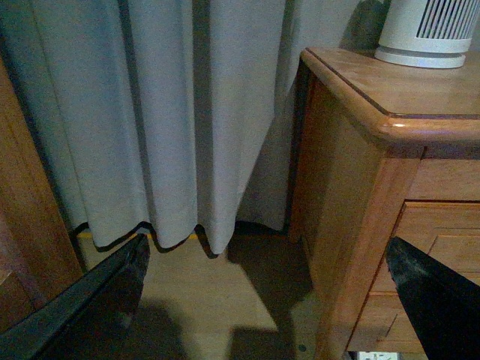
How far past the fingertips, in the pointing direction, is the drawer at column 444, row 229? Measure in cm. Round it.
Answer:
approx. 18 cm
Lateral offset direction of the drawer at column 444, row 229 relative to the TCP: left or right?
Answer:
right
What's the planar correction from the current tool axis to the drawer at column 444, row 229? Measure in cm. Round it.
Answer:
22 cm to the right, 14 cm down
